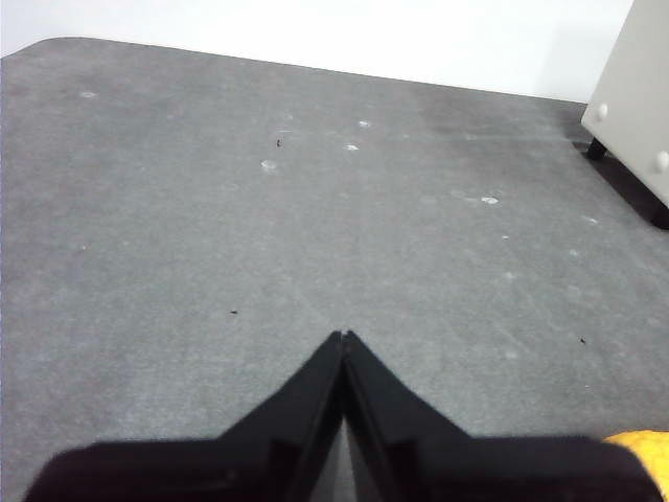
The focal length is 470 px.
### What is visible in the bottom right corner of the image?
Part of a rounded yellow object.

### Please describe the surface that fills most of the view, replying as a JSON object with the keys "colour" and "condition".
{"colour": "grey", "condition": "marked with small light and dark specks"}

### Work out how far the open table at (x=209, y=230) is from the camera's viewpoint. In mm, please.
Around 344 mm.

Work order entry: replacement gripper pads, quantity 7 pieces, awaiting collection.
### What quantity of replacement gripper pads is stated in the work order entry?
The stated quantity is 7 pieces.

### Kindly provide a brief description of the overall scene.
The photograph shows a mostly empty, flat expanse viewed from just behind a dark gripper at the lower edge. A pale, boxy object stands at the upper right, and a bit of something yellow appears at the lower right. The background beyond the far edge is plain and white.

